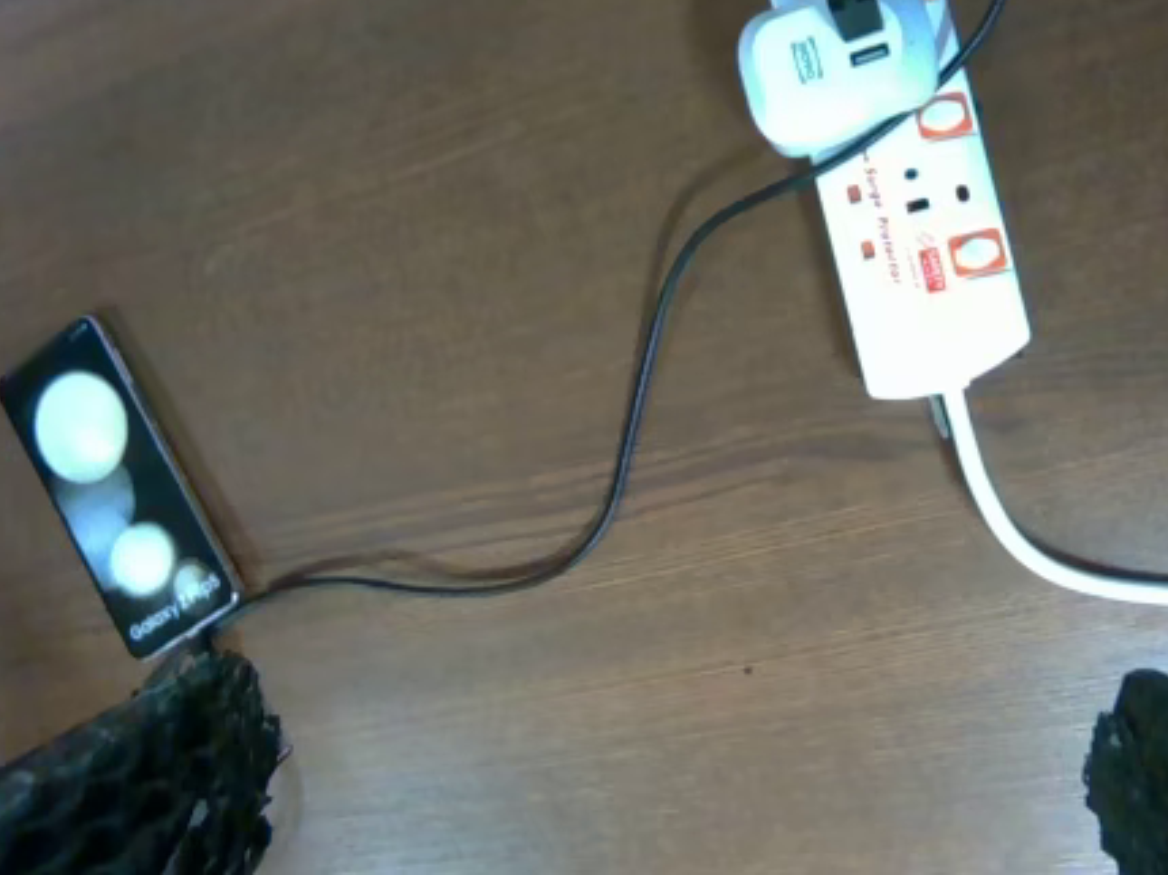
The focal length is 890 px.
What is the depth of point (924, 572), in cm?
36.7
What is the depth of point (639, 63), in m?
0.386
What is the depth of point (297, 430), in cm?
42.4
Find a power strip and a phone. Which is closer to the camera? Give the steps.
Power strip: at (908, 197), depth: about 33.9 cm
Phone: at (88, 430), depth: about 43.9 cm
Compare the depths: 33.9 < 43.9
Closer to the camera: power strip
